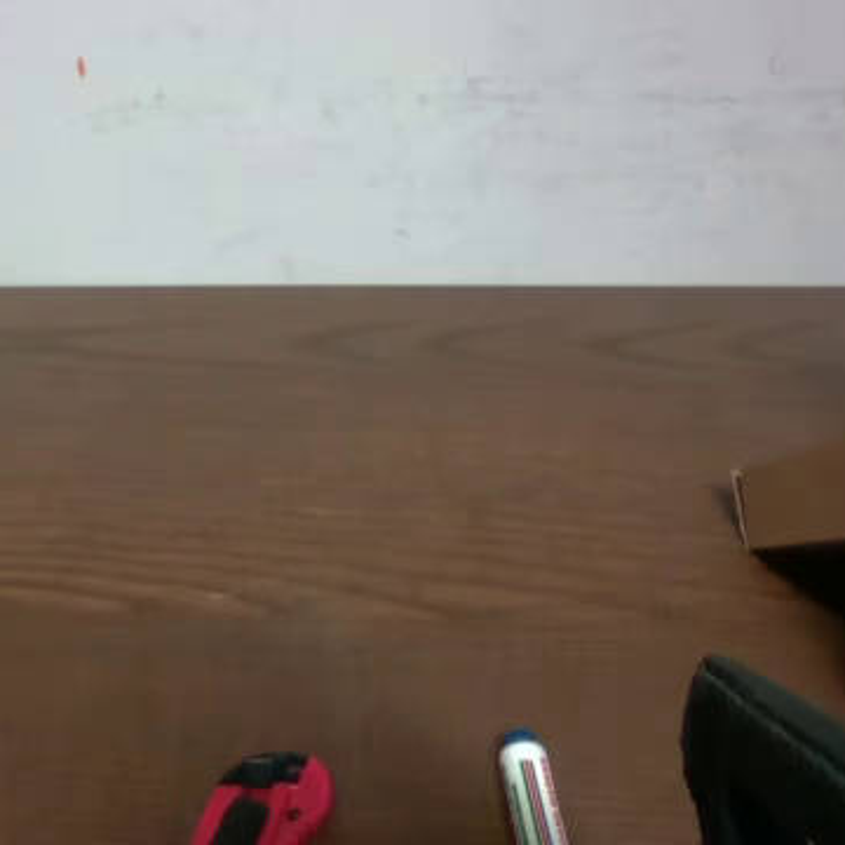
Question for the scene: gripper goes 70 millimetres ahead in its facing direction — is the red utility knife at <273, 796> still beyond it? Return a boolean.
True

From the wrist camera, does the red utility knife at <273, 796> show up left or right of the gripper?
Left.

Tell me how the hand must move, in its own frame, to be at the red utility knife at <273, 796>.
16 millimetres left; 143 millimetres down; 96 millimetres forward.

